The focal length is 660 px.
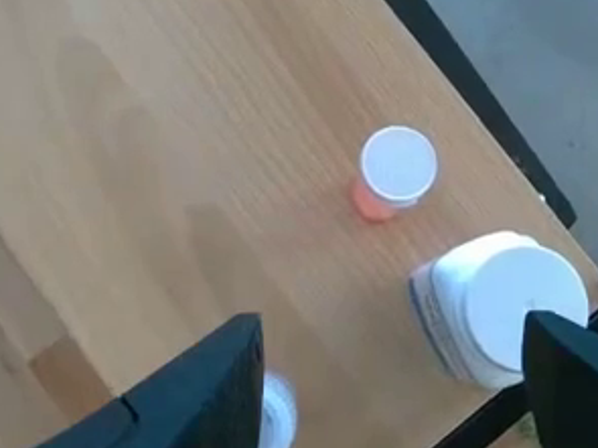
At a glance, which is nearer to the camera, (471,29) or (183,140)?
(183,140)

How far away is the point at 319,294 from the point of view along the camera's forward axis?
280mm

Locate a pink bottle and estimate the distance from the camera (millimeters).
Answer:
(394, 171), 224 millimeters

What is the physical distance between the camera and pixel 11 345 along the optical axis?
42.1 centimetres

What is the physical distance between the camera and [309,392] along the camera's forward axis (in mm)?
274

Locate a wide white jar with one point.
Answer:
(503, 307)

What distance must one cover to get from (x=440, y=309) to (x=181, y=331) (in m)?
0.112

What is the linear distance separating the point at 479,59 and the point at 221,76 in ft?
3.678

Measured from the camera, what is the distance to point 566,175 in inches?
50.06

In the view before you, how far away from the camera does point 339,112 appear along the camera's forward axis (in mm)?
291

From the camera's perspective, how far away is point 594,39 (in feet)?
4.319

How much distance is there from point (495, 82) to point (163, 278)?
3.799 feet

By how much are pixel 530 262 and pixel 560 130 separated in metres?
1.199

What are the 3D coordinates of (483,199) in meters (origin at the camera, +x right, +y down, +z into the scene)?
(0.082, -0.011, 0.286)

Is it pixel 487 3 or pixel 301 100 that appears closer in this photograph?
pixel 301 100

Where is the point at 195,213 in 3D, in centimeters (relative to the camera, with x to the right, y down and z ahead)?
(-4.4, -0.4, 28.4)

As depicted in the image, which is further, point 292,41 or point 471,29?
point 471,29

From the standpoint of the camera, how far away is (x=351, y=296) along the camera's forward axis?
27.9cm

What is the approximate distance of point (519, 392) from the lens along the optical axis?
26.9 centimetres
